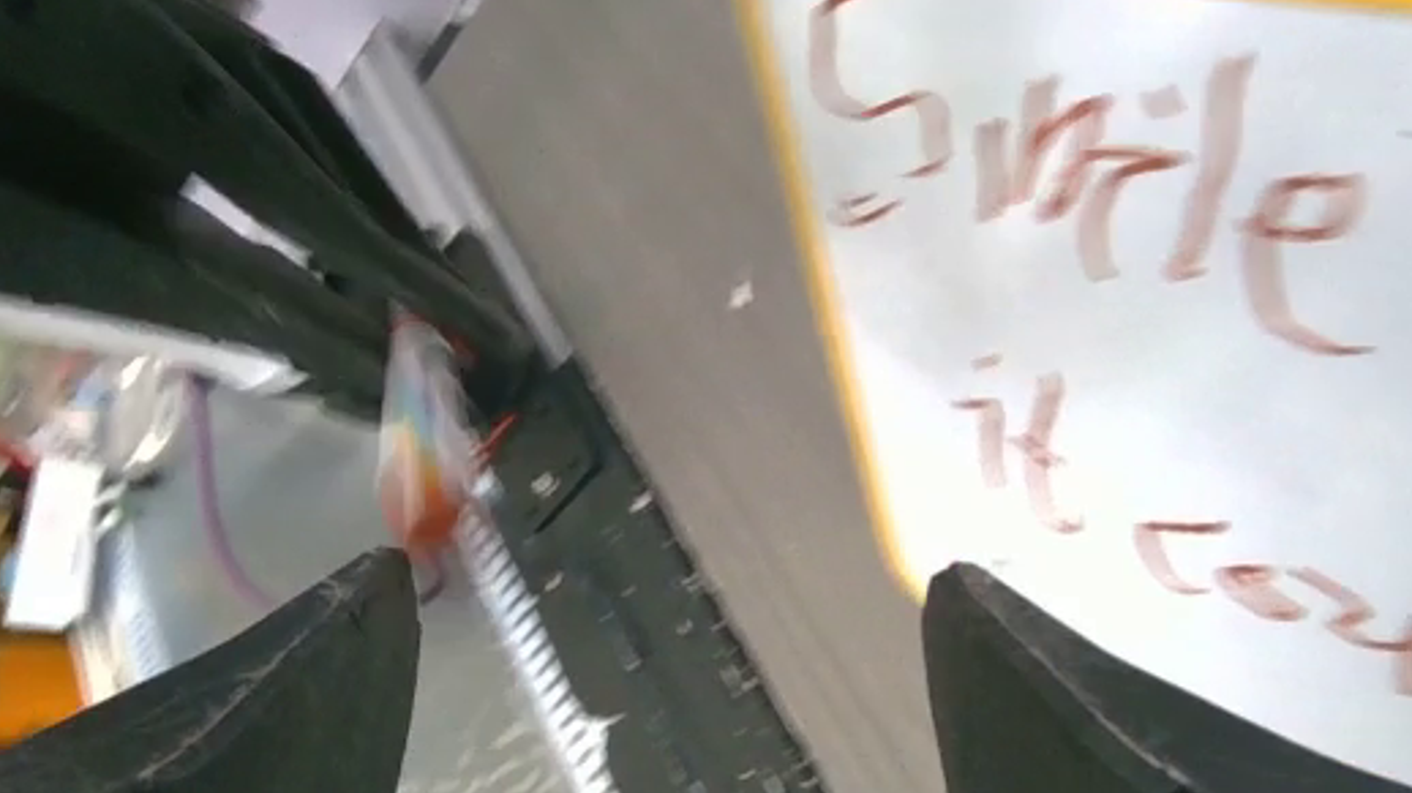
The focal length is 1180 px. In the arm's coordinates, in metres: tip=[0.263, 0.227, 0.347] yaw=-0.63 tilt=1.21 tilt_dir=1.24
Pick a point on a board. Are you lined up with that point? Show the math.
Board: at (1339, 260)
Spot straight below the gripper: (1226, 657)
Offset right in the image ≈ 0.060 m
Offset up in the image ≈ 0.074 m
Image right, in the arm's axes = (cos(yaw), sin(yaw)) = (cos(-0.63), sin(-0.63)) = (0.808, -0.589)
Image up, in the arm's axes = (-sin(yaw), cos(yaw)) = (0.589, 0.808)
Move = offset right · image right + offset up · image up = 0.060 · (0.808, -0.589) + 0.074 · (0.589, 0.808) = (0.092, 0.024) m
New position = tip + move = (0.263, 0.227) + (0.092, 0.024) = (0.355, 0.251) m
Distance to move = √(0.092² + 0.024²) = 0.095 m
Lined up (within 0.02 m)? 0.095 ≥ 0.02, so no
